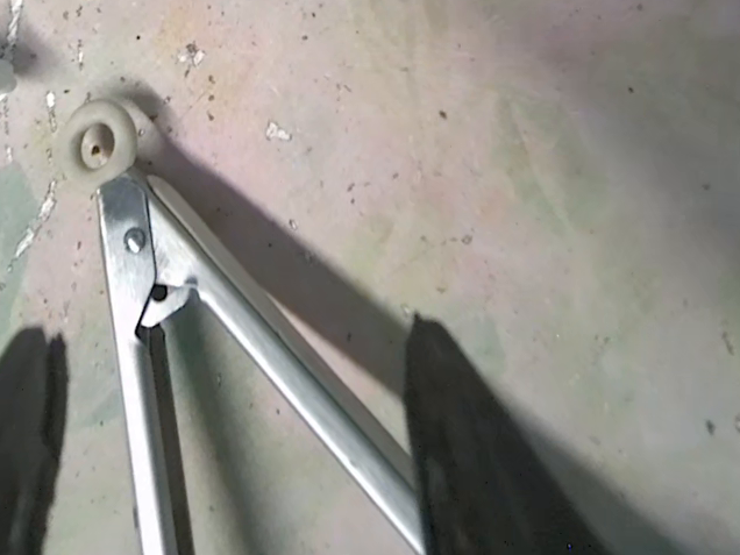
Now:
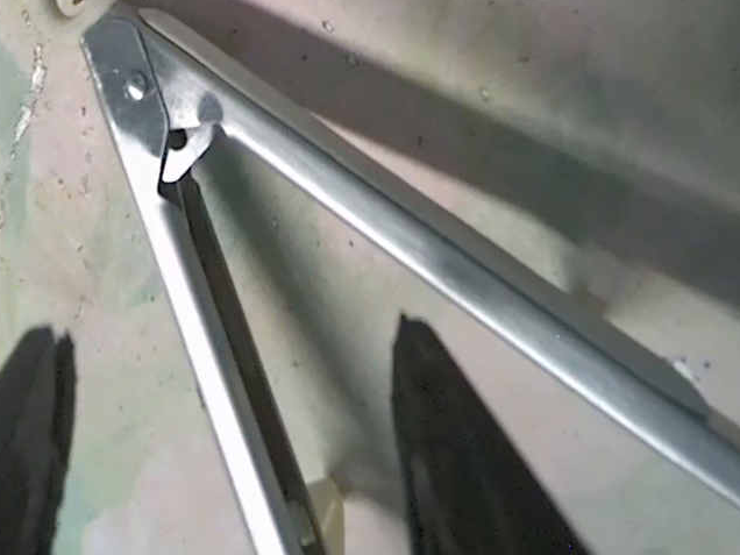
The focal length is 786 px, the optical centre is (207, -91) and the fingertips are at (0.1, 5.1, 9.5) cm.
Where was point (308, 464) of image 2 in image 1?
out of view
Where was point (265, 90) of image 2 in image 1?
[235, 266]
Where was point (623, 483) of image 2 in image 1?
out of view
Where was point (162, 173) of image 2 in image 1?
[141, 317]
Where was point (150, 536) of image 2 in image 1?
out of view
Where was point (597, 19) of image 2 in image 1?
[500, 271]
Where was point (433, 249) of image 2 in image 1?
[344, 430]
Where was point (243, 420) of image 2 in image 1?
[166, 542]
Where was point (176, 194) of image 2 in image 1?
[147, 337]
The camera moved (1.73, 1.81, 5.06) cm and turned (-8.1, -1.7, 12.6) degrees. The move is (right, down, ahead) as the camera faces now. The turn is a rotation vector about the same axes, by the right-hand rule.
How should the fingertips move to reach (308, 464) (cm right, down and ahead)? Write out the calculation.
In image 1: out of view, so can't triangulate
Depth by eye ~ 18.3 cm
Right of the camera ~ 2.3 cm
Down from the camera ~ 12.0 cm
Offset = (right, down, depth) - fingertips = (2.3, 12.0, 18.3) - (0.1, 5.1, 9.5) = (2.2, 6.9, 8.8) cm
Is that point where the fingertips would close? no
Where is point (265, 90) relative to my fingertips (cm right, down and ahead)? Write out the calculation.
In image 1: (235, 266)
Lens distortion: small, but non-square pixels can throw off triangulation
Depth by eye ~ 16.5 cm
Right of the camera ~ 1.2 cm
Down from the camera ~ 3.5 cm
Offset = (right, down, depth) - fingertips = (1.2, 3.5, 16.5) - (0.1, 5.1, 9.5) = (1.1, -1.6, 7.0) cm
Is that point where the fingertips would close? no
